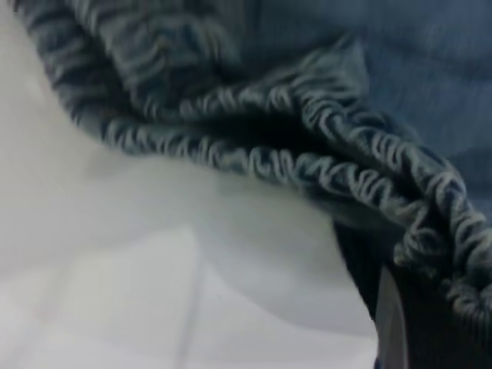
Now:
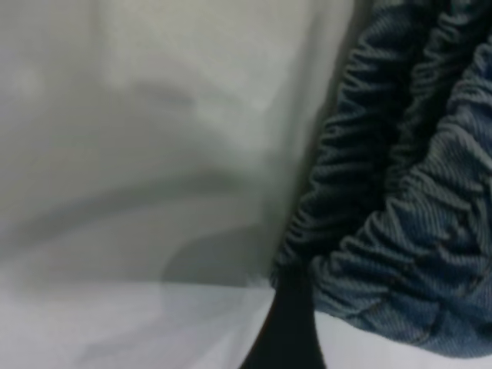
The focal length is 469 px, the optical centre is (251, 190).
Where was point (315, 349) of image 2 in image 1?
on the gripper
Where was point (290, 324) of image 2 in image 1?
on the gripper
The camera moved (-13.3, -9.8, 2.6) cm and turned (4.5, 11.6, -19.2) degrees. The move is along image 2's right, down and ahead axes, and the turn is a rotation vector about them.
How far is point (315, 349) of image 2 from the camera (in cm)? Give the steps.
Same point in image 1: it moves with the camera, so can't triangulate
Depth: about 8.7 cm
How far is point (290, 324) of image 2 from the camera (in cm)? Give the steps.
Same point in image 1: it moves with the camera, so can't triangulate
Depth: about 9.5 cm
